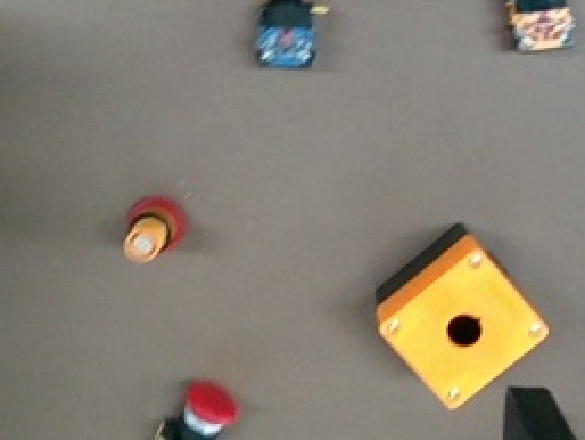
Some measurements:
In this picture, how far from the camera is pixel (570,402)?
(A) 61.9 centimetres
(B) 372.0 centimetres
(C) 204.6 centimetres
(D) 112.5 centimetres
(A)
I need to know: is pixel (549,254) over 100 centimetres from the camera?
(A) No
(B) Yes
(A)
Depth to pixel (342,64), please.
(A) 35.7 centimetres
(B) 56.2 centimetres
(B)
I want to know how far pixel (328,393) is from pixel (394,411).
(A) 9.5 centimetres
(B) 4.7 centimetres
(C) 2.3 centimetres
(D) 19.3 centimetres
(B)
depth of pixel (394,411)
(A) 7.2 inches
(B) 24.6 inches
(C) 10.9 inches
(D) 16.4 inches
(B)
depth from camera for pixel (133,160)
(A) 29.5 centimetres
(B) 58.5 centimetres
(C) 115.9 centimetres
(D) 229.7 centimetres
(B)
